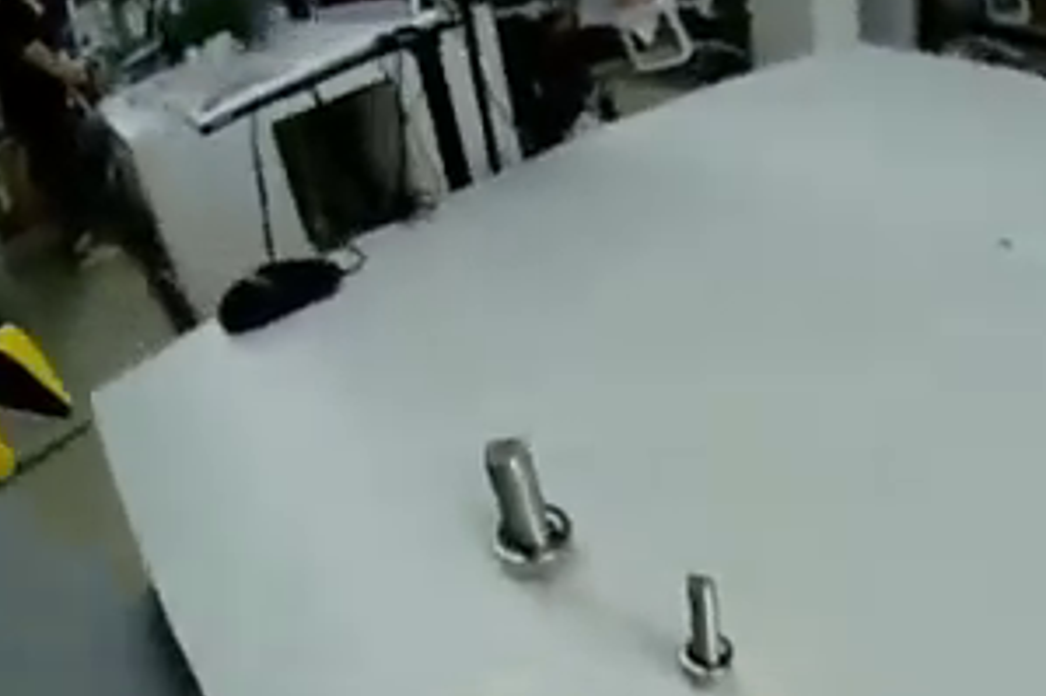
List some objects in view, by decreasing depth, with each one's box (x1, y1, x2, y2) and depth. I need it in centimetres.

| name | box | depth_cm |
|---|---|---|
| white desk | [98, 10, 518, 315] | 190.6 |
| black computer mouse | [217, 259, 343, 336] | 57.5 |
| metal bolt | [483, 437, 570, 574] | 31.9 |
| metal bolt | [682, 574, 735, 682] | 26.2 |

